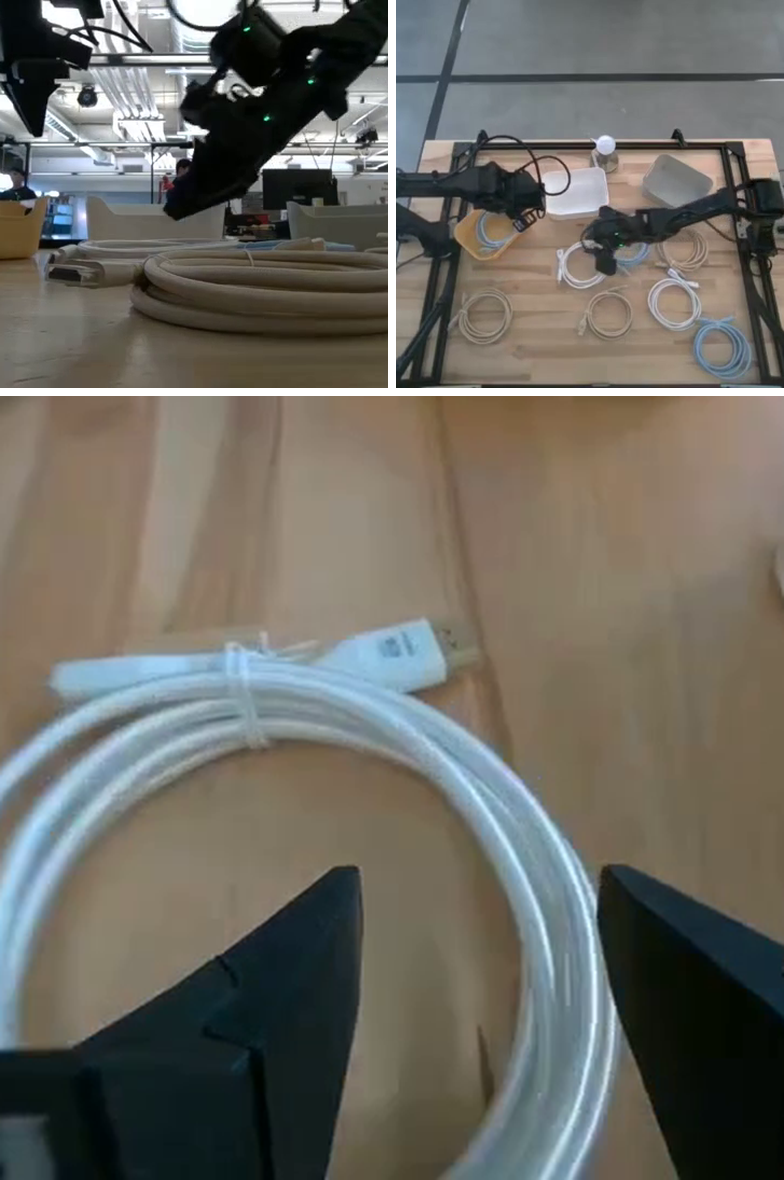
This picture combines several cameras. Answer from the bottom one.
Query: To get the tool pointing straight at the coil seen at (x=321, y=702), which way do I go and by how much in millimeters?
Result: left by 37 mm; up by 14 mm
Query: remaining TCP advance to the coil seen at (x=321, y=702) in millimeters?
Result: approx. 72 mm
